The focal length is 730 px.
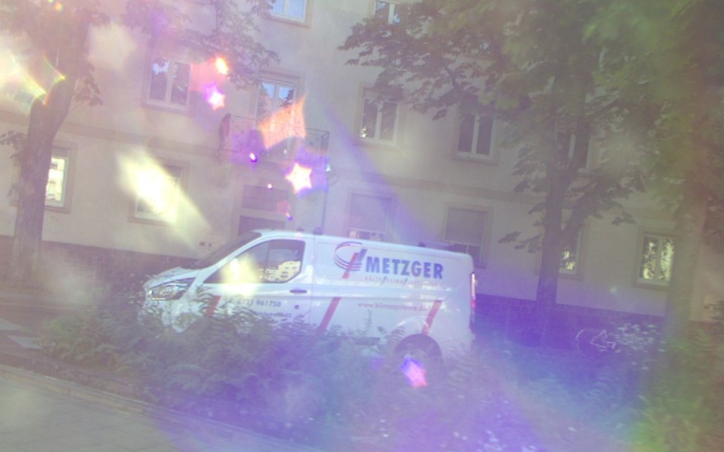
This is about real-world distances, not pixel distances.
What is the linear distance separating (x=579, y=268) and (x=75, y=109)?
15.2 meters

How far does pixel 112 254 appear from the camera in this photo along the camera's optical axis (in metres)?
19.6

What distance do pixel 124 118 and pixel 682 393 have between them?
1668 centimetres

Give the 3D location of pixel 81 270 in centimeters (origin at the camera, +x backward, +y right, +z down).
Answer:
(-1922, -755, 114)

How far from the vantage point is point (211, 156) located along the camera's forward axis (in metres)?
20.7

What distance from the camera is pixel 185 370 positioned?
6598mm

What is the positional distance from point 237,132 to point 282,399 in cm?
1543

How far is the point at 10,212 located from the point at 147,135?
4066 mm

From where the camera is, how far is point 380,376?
21.6 feet

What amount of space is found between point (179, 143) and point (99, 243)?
11.2 feet

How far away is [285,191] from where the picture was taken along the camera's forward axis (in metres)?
21.5

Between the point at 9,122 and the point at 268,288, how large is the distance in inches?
478

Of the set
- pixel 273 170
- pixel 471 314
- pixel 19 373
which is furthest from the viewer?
pixel 273 170

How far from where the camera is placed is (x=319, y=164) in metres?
20.6

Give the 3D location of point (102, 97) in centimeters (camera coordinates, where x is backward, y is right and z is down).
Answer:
(-1949, -695, -329)

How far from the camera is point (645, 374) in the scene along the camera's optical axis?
626 centimetres

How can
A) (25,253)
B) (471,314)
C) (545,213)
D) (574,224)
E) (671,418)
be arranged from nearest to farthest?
(671,418), (471,314), (25,253), (574,224), (545,213)

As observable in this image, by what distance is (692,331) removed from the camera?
25.0 ft

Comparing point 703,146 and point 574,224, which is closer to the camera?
point 703,146

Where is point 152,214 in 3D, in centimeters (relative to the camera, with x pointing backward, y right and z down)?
(-2022, -588, -31)

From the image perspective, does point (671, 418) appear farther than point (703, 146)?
No

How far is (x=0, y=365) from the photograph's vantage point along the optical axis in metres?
7.44

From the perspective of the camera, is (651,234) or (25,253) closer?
(25,253)
